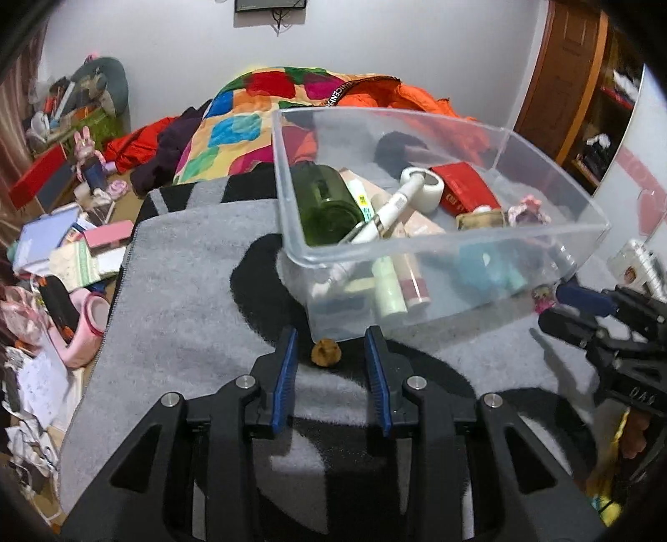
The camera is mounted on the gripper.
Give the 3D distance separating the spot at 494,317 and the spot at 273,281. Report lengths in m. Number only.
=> 0.145
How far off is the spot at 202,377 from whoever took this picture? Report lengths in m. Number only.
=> 0.108
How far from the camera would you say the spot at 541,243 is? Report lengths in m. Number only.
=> 0.099
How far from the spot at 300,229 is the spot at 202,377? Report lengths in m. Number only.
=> 0.092
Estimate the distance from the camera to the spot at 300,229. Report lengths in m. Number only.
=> 0.078
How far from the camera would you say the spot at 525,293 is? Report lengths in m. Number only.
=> 0.157
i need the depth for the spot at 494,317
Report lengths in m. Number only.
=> 0.143
